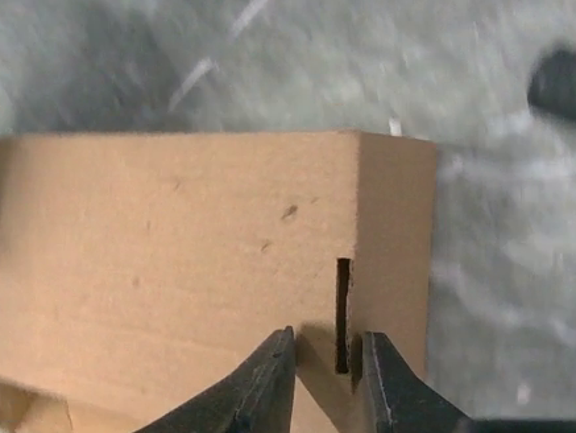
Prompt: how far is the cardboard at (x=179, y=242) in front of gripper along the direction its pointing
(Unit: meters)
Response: about 0.031 m

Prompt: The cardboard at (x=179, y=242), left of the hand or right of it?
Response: left

